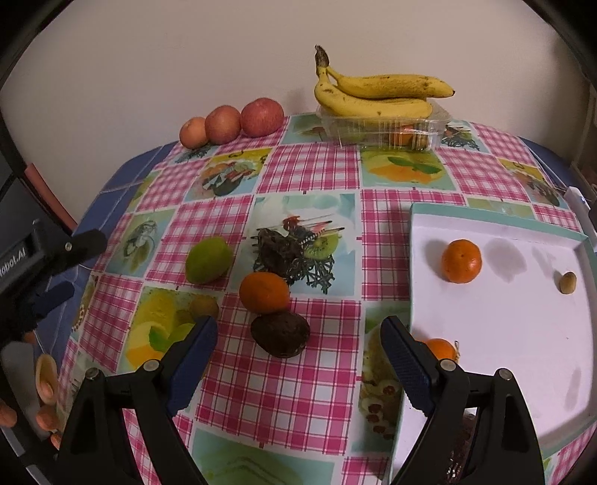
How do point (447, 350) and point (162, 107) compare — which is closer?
point (447, 350)

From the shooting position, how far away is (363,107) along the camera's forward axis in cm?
23.1

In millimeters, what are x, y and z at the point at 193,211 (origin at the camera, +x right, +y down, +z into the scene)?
(-139, -60, 280)

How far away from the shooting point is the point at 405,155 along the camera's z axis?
0.852 feet

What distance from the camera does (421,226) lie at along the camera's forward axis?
19.2 cm

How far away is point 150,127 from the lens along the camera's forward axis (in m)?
0.442

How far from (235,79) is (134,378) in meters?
0.497

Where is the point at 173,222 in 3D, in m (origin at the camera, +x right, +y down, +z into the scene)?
(-0.170, -0.047, 0.279)

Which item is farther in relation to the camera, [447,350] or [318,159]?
[318,159]

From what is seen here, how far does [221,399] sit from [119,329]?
0.535 feet

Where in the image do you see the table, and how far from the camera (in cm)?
(309, 168), 27.1 cm

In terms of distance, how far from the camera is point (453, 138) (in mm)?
276

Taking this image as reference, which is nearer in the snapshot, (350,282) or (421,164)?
(350,282)

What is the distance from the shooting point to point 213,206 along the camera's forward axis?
0.274 meters

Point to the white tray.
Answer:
[503, 324]

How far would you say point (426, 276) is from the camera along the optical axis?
169 millimetres

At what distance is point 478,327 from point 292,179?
248mm

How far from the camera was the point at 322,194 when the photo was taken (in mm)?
241

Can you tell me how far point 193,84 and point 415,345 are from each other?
0.564 m

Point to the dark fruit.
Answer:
[280,334]
